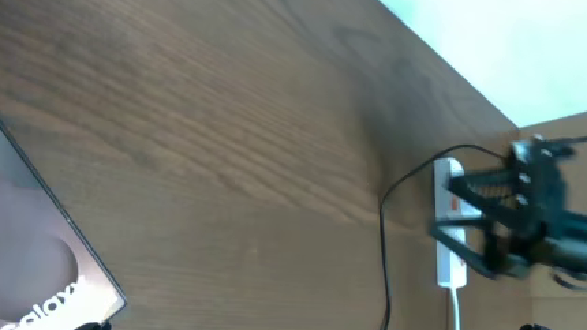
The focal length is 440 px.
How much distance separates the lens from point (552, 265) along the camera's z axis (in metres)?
0.362

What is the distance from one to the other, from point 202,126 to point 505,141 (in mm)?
806

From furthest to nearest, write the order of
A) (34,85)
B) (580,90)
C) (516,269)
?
(580,90), (516,269), (34,85)

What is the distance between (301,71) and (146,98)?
0.200m

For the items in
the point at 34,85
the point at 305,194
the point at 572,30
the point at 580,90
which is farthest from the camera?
the point at 580,90

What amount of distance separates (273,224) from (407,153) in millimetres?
296

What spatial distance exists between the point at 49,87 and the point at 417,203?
49.7 centimetres

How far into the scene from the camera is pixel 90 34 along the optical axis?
0.353 m

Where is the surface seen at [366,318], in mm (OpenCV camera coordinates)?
(89, 187, 523)

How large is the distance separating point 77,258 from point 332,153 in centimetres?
30.9

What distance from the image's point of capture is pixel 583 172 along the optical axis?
924 millimetres

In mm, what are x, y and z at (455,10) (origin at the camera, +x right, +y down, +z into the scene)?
(253, -241, 687)

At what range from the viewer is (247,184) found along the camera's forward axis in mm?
433

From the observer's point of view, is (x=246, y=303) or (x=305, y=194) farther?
(x=305, y=194)

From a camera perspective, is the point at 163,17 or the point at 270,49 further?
the point at 270,49

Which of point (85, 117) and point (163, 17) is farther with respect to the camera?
point (163, 17)

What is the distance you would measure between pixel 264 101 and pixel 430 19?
387 mm

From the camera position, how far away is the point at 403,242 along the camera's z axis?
1.997ft

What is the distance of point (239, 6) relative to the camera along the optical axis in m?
0.469

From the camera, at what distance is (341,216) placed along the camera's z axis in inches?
20.69

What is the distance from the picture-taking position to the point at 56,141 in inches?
12.63

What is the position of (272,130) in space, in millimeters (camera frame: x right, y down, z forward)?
(-21, -36, 470)

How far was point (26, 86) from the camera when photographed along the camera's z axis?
1.033ft
